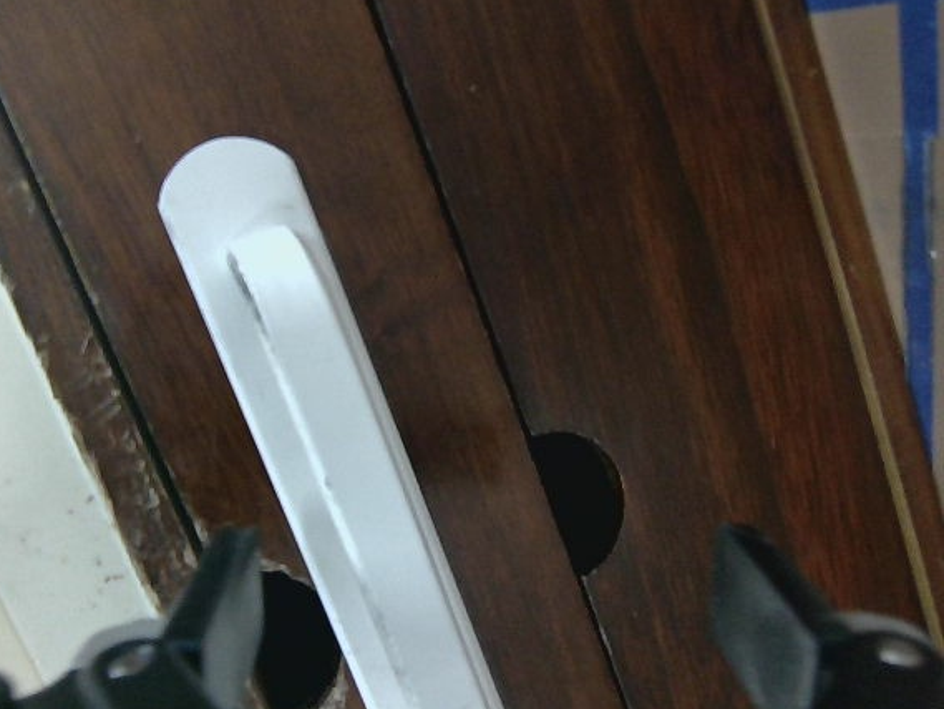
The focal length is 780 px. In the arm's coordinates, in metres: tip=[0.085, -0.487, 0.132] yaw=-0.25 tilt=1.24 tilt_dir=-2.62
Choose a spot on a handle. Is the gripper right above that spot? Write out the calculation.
Handle: pixel (329, 459)
Spot straight below the gripper: (482, 527)
Gap right in the picture ≈ -0.014 m
Gap up in the picture ≈ 0.025 m
Picture right, in the arm's axes = (cos(yaw), sin(yaw)) = (cos(-0.25), sin(-0.25)) = (0.969, -0.247)
Picture up, in the arm's axes = (-sin(yaw), cos(yaw)) = (0.247, 0.969)
Move = gap right × picture right + gap up × picture up = -0.014 × (0.969, -0.247) + 0.025 × (0.247, 0.969) = (-0.007, 0.028) m
Target = tip + move = (0.085, -0.487) + (-0.007, 0.028) = (0.078, -0.459) m
Length of the move = √((-0.007)² + 0.028²) = 0.029 m
Lined up (within 0.02 m)? 0.029 ≥ 0.02, so no
